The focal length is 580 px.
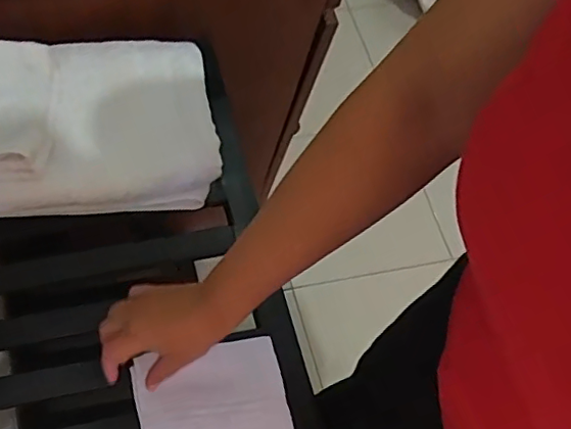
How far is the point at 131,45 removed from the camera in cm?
71.0

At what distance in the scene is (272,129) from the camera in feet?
3.352

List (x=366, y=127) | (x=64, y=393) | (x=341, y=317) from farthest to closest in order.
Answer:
(x=341, y=317), (x=64, y=393), (x=366, y=127)

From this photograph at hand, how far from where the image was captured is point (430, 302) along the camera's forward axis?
643 millimetres

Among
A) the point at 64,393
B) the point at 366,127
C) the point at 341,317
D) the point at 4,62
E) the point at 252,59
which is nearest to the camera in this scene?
the point at 366,127

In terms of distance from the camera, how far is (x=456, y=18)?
371mm

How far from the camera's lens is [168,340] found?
49.3cm

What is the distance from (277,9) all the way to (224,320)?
0.475m

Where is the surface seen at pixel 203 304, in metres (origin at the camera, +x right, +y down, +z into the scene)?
(-0.070, 0.077, 0.484)

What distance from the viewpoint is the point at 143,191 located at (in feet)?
2.067

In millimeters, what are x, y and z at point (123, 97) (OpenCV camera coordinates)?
(-189, -134, 668)

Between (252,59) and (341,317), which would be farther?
(341,317)

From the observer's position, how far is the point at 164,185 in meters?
0.634

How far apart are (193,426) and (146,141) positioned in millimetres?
313

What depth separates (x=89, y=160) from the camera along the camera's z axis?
0.616 metres

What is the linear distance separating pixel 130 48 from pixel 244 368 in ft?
1.325

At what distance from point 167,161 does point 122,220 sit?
88mm

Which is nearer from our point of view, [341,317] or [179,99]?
[179,99]

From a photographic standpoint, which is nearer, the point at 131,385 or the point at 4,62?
the point at 131,385

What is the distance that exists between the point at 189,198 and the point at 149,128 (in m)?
0.090

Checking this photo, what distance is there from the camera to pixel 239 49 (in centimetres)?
85.2

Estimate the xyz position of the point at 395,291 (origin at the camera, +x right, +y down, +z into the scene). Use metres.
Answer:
(0.209, 0.156, 1.186)

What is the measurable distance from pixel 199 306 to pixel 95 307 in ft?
0.566
